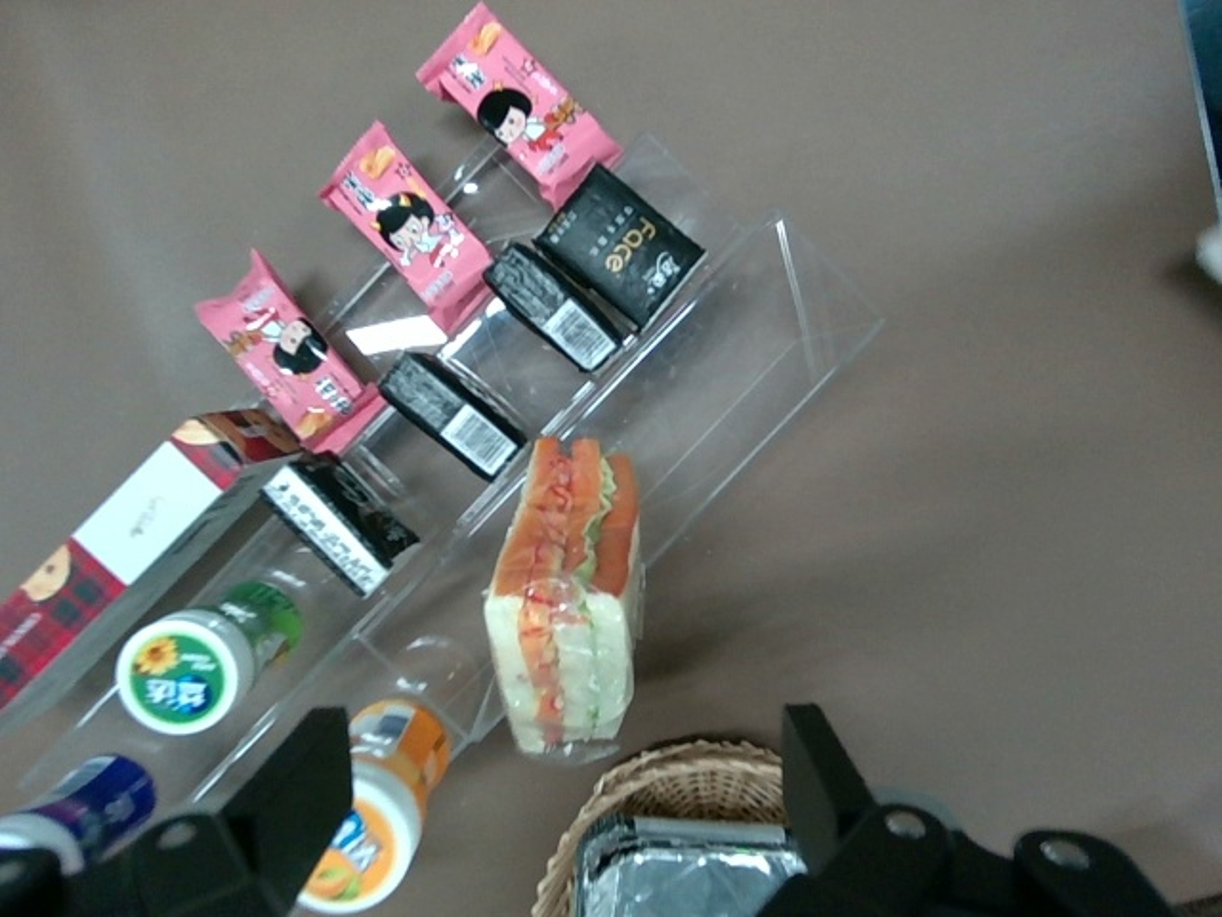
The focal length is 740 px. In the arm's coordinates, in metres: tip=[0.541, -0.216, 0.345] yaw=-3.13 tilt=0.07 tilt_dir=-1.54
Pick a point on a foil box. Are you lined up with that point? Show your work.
Foil box: pixel (669, 881)
Going straight down, the gripper lands at: (592, 600)
Offset right in the image: about 0.033 m
Offset up in the image: about -0.211 m
Image right, in the arm's axes = (cos(yaw), sin(yaw)) = (cos(-3.13), sin(-3.13)) = (-1.000, -0.012)
Image up, in the arm's axes = (-sin(yaw), cos(yaw)) = (0.012, -1.000)
Move = offset right * image right + offset up * image up = 0.033 * (-1.000, -0.012) + (-0.211) * (0.012, -1.000) = (-0.036, 0.211) m
Goal = tip + move = (0.541, -0.216) + (-0.036, 0.211) = (0.505, -0.005) m
Distance to move = sqrt((-0.036)^2 + 0.211^2) = 0.214 m
Lined up (within 0.02 m)? 0.214 >= 0.02, so no
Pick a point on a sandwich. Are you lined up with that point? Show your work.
Sandwich: pixel (564, 602)
Going straight down, the gripper lands at: (592, 600)
Offset right in the image: about -0.010 m
Offset up in the image: about -0.001 m
Image right, in the arm's axes = (cos(yaw), sin(yaw)) = (cos(-3.13), sin(-3.13)) = (-1.000, -0.012)
Image up, in the arm's axes = (-sin(yaw), cos(yaw)) = (0.012, -1.000)
Move = offset right * image right + offset up * image up = -0.010 * (-1.000, -0.012) + (-0.001) * (0.012, -1.000) = (0.010, 0.001) m
Goal = tip + move = (0.541, -0.216) + (0.010, 0.001) = (0.551, -0.215) m
Distance to move = sqrt(0.010^2 + 0.001^2) = 0.010 m
Lined up (within 0.02 m)? 0.010 < 0.02, so yes
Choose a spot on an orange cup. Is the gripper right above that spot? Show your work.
Orange cup: pixel (373, 812)
Going straight down, the gripper lands at: (592, 600)
Offset right in the image: about -0.086 m
Offset up in the image: about -0.086 m
Image right, in the arm's axes = (cos(yaw), sin(yaw)) = (cos(-3.13), sin(-3.13)) = (-1.000, -0.012)
Image up, in the arm's axes = (-sin(yaw), cos(yaw)) = (0.012, -1.000)
Move = offset right * image right + offset up * image up = -0.086 * (-1.000, -0.012) + (-0.086) * (0.012, -1.000) = (0.085, 0.087) m
Goal = tip + move = (0.541, -0.216) + (0.085, 0.087) = (0.626, -0.129) m
Distance to move = sqrt(0.085^2 + 0.087^2) = 0.122 m
Lined up (within 0.02 m)? 0.122 >= 0.02, so no
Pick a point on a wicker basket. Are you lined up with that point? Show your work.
Wicker basket: pixel (669, 784)
Going straight down, the gripper lands at: (592, 600)
Offset right in the image: about 0.036 m
Offset up in the image: about -0.171 m
Image right, in the arm's axes = (cos(yaw), sin(yaw)) = (cos(-3.13), sin(-3.13)) = (-1.000, -0.012)
Image up, in the arm's axes = (-sin(yaw), cos(yaw)) = (0.012, -1.000)
Move = offset right * image right + offset up * image up = 0.036 * (-1.000, -0.012) + (-0.171) * (0.012, -1.000) = (-0.038, 0.171) m
Goal = tip + move = (0.541, -0.216) + (-0.038, 0.171) = (0.503, -0.045) m
Distance to move = sqrt((-0.038)^2 + 0.171^2) = 0.175 m
Lined up (within 0.02 m)? 0.175 >= 0.02, so no
